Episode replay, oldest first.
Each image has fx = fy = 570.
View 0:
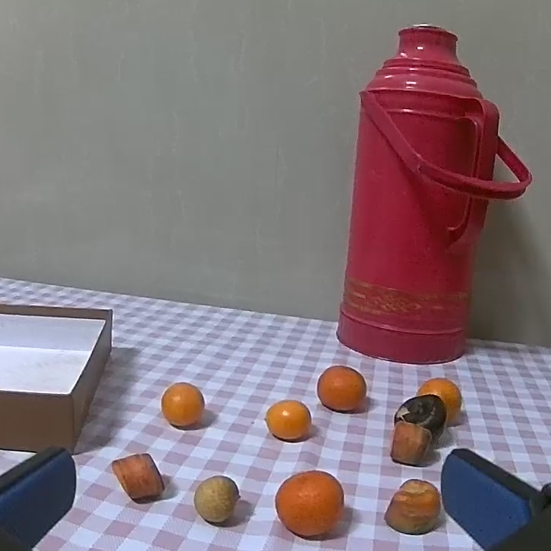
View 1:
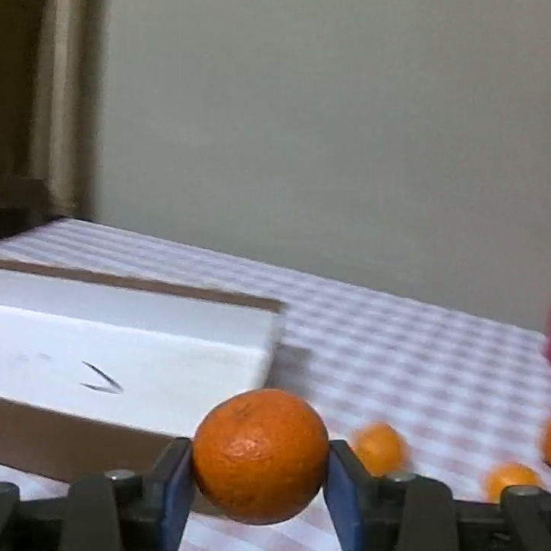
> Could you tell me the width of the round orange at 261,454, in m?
Approx. 0.032m.
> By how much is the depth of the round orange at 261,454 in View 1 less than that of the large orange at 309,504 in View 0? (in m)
0.172m.
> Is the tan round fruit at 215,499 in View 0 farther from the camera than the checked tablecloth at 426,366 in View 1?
No.
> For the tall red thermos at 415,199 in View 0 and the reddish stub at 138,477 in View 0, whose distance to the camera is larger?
The tall red thermos.
